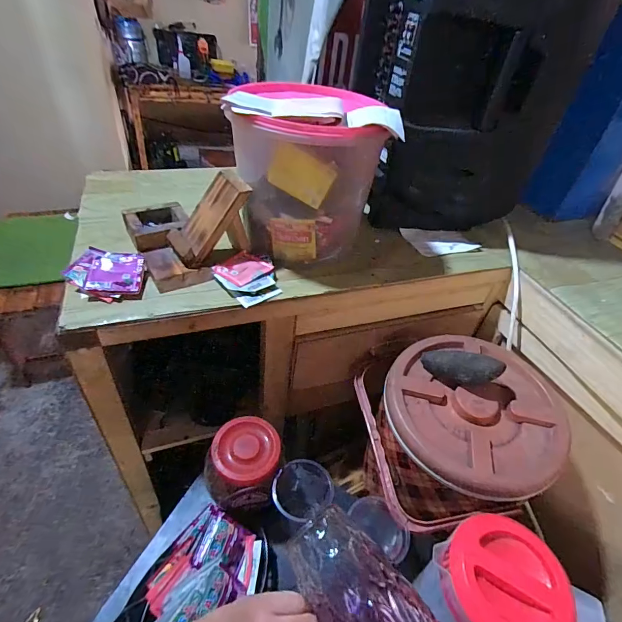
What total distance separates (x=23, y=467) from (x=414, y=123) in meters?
1.526

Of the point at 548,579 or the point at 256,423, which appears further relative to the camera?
the point at 256,423

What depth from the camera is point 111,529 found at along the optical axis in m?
1.143

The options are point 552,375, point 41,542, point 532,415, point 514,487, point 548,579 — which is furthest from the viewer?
point 41,542

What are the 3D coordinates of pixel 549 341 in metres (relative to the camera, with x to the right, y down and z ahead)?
(0.430, 0.055, 0.677)

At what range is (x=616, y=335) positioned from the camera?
60.5 cm

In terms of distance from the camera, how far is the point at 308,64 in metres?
1.024

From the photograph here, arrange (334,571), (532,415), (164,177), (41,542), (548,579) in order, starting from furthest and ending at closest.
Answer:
(41,542)
(164,177)
(532,415)
(548,579)
(334,571)

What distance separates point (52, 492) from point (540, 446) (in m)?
1.380

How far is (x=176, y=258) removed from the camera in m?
0.602

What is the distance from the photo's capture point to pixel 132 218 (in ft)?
2.141

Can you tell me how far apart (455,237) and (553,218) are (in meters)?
0.235

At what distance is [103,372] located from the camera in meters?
0.569

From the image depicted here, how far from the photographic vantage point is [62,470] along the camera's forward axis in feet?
4.093

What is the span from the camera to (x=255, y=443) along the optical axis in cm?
57.6

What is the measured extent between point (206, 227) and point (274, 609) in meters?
0.492

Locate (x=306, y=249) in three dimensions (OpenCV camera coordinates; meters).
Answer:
(-0.007, -0.103, 0.629)

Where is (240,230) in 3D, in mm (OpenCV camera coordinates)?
(-115, -131, 612)

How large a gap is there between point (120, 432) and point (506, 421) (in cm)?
64.0

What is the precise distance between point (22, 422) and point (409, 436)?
4.725 feet

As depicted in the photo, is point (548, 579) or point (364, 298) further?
point (364, 298)

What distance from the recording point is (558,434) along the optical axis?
0.550 m

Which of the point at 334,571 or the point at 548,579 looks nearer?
the point at 334,571
